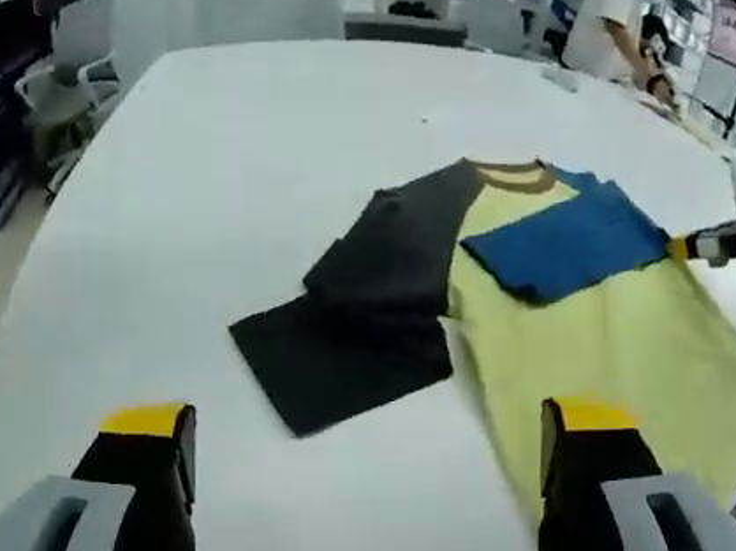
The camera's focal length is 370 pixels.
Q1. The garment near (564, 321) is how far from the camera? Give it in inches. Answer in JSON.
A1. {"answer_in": 10.4}

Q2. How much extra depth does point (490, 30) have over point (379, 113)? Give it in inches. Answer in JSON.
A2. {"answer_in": 54.9}

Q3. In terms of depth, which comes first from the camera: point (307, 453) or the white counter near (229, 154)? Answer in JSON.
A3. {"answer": "point (307, 453)"}

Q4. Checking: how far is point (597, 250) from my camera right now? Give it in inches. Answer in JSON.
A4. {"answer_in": 12.9}

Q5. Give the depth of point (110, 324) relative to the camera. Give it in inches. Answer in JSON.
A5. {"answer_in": 8.5}

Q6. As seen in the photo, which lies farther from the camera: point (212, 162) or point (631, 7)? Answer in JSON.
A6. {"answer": "point (631, 7)"}

